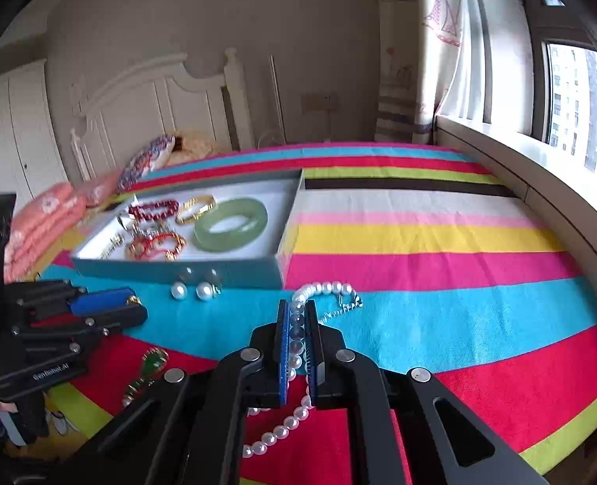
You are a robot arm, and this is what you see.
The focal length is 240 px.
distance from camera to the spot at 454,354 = 11.6cm
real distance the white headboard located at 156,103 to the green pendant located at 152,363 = 146.5cm
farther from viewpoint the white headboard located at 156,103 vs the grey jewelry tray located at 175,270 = The white headboard
